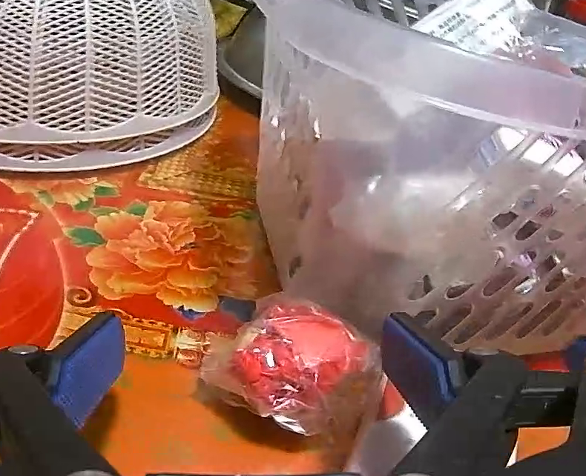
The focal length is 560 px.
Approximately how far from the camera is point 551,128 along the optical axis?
13.5cm

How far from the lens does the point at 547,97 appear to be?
131 millimetres

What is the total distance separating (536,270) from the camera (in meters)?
0.200

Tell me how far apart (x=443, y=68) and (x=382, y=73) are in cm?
1.5

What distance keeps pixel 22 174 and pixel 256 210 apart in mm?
132

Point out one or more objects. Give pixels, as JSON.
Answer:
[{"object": "white mesh dome", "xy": [56, 56]}, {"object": "clear basket", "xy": [512, 145]}]

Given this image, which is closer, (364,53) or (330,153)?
(364,53)

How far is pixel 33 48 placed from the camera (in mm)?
246

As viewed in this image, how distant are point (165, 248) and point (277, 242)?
0.175 ft

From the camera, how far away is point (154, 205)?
284mm

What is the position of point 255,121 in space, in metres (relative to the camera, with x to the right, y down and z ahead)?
(-0.027, -0.085, 0.395)

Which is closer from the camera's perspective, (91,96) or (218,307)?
(218,307)

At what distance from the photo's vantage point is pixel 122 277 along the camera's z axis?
0.233 meters

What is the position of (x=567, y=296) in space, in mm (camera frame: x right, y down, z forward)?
(117, 26, 215)

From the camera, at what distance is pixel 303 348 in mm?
172

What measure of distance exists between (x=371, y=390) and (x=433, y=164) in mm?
74

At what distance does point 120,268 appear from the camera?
0.237 meters

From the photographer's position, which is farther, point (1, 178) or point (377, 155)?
point (1, 178)
